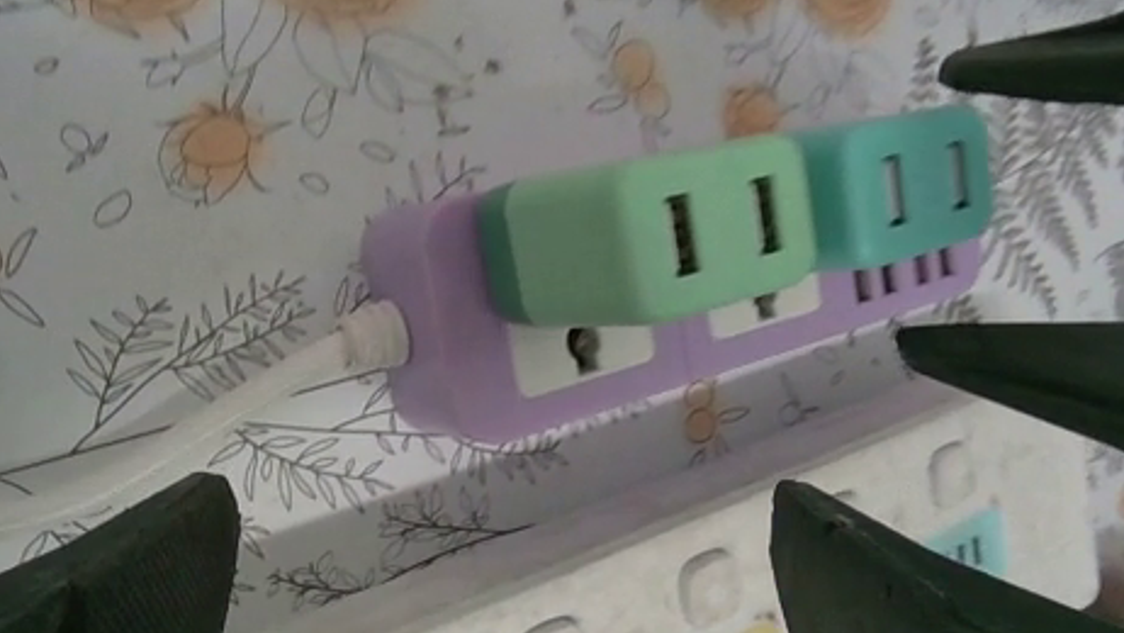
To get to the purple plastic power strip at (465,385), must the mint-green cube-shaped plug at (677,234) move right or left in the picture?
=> Left.
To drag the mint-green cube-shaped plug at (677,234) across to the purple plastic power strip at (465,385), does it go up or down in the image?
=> Down.
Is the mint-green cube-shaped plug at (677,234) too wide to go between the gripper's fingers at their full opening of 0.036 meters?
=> No.
